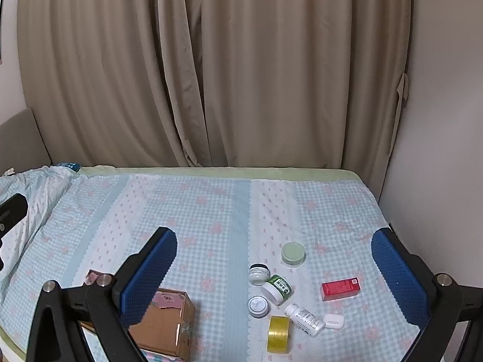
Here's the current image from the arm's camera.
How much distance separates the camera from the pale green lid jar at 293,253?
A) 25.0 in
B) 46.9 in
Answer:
A) 25.0 in
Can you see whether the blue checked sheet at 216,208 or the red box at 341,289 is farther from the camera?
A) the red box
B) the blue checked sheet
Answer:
B) the blue checked sheet
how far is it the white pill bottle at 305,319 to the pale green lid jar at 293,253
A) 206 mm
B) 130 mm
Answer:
A) 206 mm
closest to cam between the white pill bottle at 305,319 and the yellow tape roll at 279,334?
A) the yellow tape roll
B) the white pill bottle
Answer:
A) the yellow tape roll
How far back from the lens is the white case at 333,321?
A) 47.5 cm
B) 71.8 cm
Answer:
A) 47.5 cm
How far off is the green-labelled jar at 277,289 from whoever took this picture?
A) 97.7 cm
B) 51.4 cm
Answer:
B) 51.4 cm
